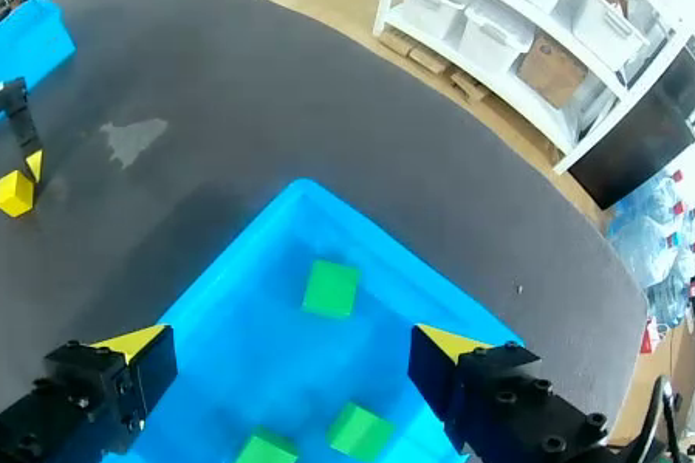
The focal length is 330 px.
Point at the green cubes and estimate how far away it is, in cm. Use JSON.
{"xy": [328, 290], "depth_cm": 19.6}
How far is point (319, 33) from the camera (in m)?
0.339
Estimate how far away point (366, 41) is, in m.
1.394
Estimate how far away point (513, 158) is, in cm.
28.0
